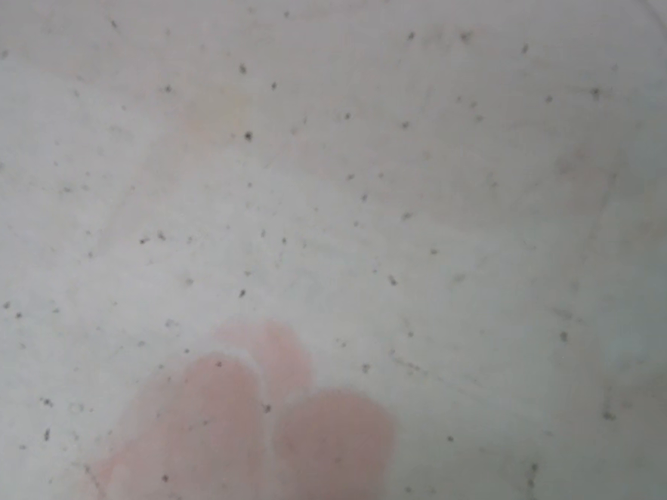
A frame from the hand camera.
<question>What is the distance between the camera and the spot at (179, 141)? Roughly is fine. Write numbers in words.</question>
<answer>four inches</answer>
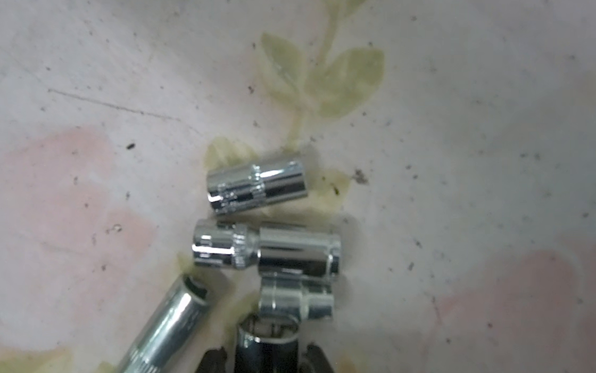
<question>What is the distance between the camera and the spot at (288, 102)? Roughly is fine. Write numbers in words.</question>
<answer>four inches</answer>
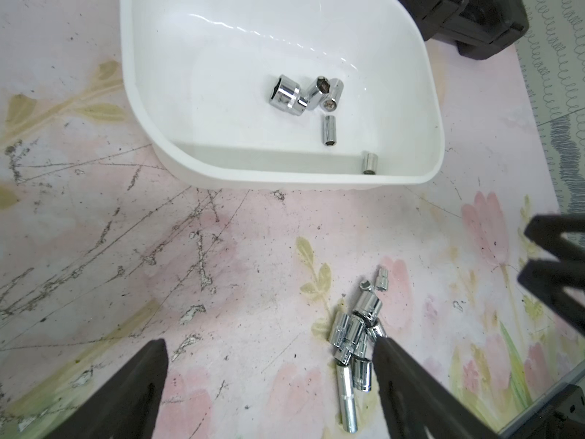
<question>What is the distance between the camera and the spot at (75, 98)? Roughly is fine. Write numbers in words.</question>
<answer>six inches</answer>
